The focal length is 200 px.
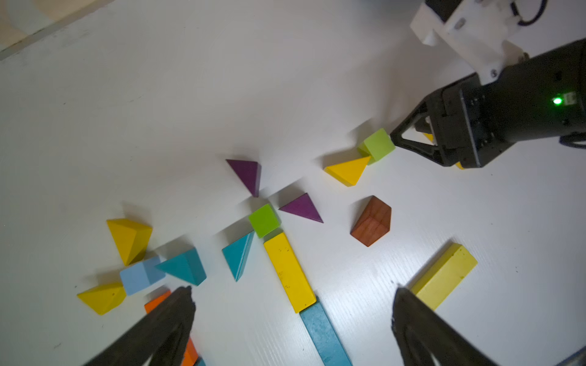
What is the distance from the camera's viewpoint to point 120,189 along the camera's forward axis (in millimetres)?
278

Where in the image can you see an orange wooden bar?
(157, 301)

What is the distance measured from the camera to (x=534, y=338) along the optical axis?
0.258 meters

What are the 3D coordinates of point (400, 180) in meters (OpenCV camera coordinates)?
(0.145, -0.003, 0.274)

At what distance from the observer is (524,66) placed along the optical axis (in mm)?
137

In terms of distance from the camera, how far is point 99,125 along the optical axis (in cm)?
28.4

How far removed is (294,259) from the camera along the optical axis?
0.255m

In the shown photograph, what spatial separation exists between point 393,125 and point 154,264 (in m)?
0.357

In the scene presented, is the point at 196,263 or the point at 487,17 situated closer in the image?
the point at 487,17

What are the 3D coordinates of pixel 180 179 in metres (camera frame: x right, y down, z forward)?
(-0.152, -0.004, 0.278)

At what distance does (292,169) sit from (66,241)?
12.53 inches

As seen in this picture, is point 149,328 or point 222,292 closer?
point 149,328

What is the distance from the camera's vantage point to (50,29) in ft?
0.966

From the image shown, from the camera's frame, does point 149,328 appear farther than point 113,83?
No

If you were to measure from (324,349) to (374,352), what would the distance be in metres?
0.067

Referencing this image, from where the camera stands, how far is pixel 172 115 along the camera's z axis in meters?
0.283

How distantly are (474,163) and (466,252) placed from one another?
0.472ft

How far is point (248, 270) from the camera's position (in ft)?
0.881
